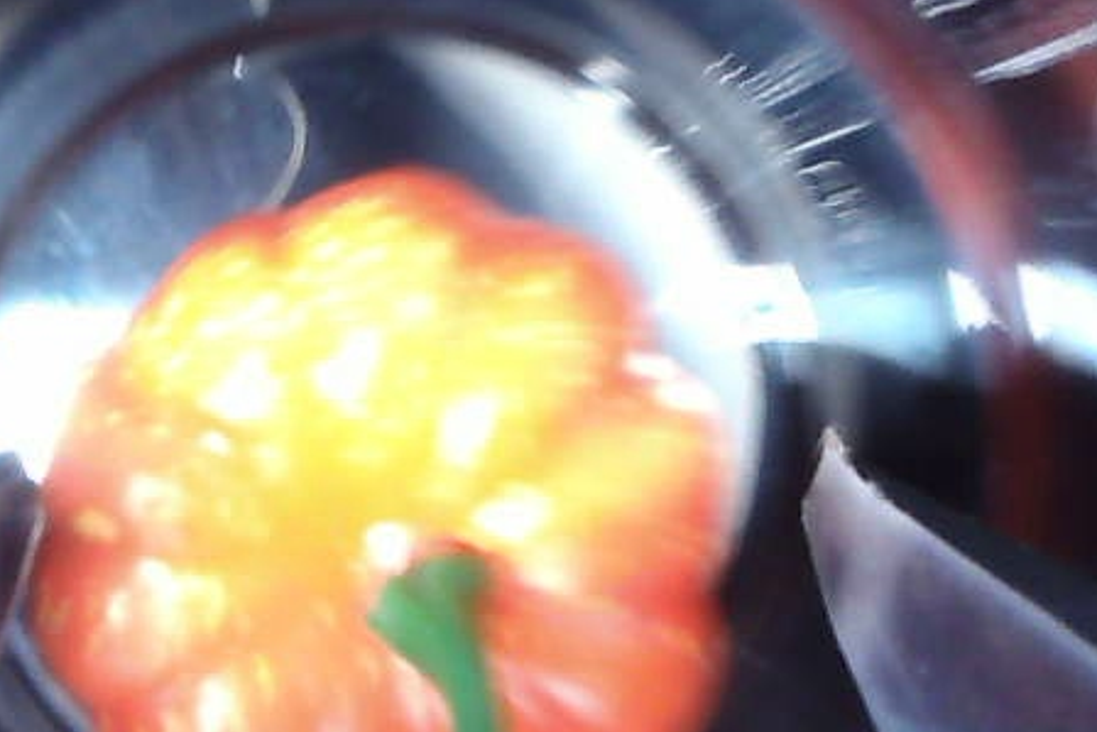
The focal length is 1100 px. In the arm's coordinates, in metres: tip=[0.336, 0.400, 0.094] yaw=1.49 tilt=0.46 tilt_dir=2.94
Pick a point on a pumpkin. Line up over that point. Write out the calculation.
Pumpkin: pixel (383, 481)
Where the gripper would land: (425, 471)
Gap right in the image ~ -0.006 m
Gap up in the image ~ 0.003 m
Image right, in the arm's axes = (cos(yaw), sin(yaw)) = (cos(1.49), sin(1.49)) = (0.081, 0.997)
Image up, in the arm's axes = (-sin(yaw), cos(yaw)) = (-0.997, 0.081)
Move = gap right * image right + gap up * image up = -0.006 * (0.081, 0.997) + 0.003 * (-0.997, 0.081) = (-0.003, -0.006) m
New position = tip + move = (0.336, 0.400) + (-0.003, -0.006) = (0.333, 0.394) m
Length of the move = sqrt((-0.003)**2 + (-0.006)**2) = 0.007 m
Lined up before moving (within 0.02 m)? 0.007 < 0.02, so yes
